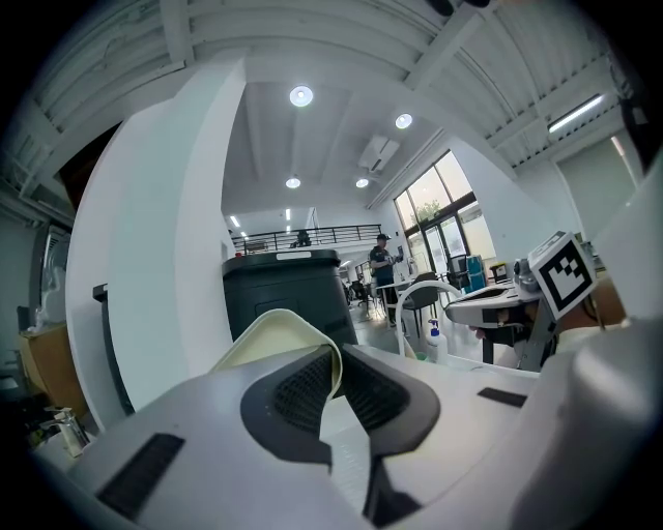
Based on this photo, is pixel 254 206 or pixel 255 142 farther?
pixel 254 206

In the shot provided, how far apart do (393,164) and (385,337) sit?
607.2cm

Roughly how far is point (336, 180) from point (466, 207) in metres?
4.907

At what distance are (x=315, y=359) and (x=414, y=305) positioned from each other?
6.521ft

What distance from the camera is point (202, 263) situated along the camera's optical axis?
315 mm

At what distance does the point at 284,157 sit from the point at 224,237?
156.04 inches

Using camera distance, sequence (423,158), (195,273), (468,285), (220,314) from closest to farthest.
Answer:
(195,273) < (220,314) < (468,285) < (423,158)

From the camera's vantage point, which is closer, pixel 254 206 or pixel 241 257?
pixel 241 257

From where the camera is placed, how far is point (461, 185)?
12.273 ft

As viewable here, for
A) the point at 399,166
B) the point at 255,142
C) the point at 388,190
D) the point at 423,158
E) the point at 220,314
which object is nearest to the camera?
the point at 220,314

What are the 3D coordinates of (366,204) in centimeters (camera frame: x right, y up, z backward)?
(152.0, 288.5, -692.1)

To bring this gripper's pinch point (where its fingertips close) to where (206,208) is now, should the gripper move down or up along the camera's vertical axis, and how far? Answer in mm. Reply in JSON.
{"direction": "up", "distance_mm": 216}

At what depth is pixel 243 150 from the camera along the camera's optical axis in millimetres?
3923

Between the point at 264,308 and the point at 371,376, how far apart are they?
0.529m

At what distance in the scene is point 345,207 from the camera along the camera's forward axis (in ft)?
21.743

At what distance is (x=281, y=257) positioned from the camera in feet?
1.737

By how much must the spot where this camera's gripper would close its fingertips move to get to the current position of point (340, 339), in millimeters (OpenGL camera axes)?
(21, -260, -524)

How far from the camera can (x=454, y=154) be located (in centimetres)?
343.3

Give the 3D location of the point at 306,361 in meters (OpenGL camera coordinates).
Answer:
(-0.015, -0.053, -0.078)

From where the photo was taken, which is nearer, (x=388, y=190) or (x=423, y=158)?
(x=423, y=158)

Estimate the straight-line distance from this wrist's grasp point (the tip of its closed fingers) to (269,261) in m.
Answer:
0.463

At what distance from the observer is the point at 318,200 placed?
6.202 meters

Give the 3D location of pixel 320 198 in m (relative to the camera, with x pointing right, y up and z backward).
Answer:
(-0.541, 2.850, -6.216)

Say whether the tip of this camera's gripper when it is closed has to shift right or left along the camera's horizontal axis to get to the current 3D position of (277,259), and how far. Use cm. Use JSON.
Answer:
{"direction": "left", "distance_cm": 20.3}

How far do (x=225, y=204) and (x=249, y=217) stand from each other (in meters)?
1.077

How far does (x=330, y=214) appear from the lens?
6427 millimetres

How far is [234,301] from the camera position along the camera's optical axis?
496 mm
